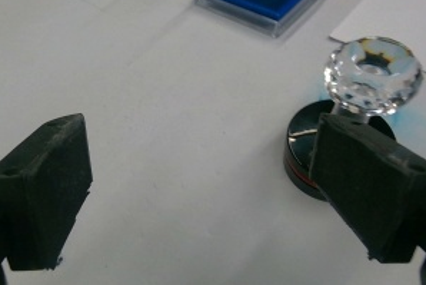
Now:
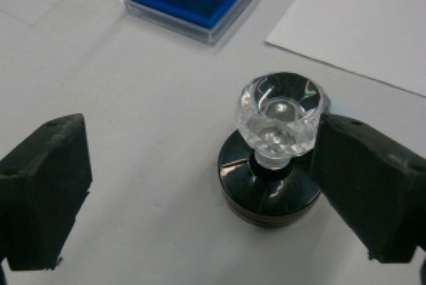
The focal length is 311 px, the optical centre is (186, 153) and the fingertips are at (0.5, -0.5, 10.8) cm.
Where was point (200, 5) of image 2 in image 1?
out of view
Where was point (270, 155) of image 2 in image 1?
[356, 109]
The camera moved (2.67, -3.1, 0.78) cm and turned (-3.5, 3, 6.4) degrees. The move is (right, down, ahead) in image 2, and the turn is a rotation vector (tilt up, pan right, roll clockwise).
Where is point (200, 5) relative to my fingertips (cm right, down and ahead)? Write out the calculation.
Same point in image 1: out of view, so can't triangulate
Depth by eye ≈ 22.5 cm
Right of the camera = (x - centre x) · depth / focal length = (200 - 186) · 22.5 / 311 = 1.0 cm
Down from the camera = (y - centre y) · depth / focal length = (5 - 153) · 22.5 / 311 = -10.7 cm
Offset = (right, down, depth) - fingertips = (1.0, -10.7, 22.5) - (0.5, -0.5, 10.8) = (0.5, -10.2, 11.7) cm
If I closed now, would that point be between the fingertips? no
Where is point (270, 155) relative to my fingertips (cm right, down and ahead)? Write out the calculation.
Same point in image 1: (356, 109)
Lens distortion: small
Corrected for the turn = (356, 109) rotated by (3.5, -3, -6.4) degrees = (331, 73)
Disparity in y = 73 - 155 = -82 px
Pixels from centre = 73 - 153 = -80 px
Depth = (focal length · move down - pixels from centre · move ahead) / disparity = (311 · (-3.1) - (-80) · 0.78) / (-82) = (-964.1 - (-62.4)) / (-82) = -901.7 / (-82) = 11.0 cm
Right of the camera = (x - centre x) · depth / focal length = (270 - 186) · 11.0 / 311 = 3.0 cm
Down from the camera = (y - centre y) · depth / focal length = (155 - 153) · 11.0 / 311 = 0.1 cm
Offset = (right, down, depth) - fingertips = (3.0, 0.1, 11.0) - (0.5, -0.5, 10.8) = (2.5, 0.6, 0.2) cm
If I closed now, would that point be between the fingertips? maybe
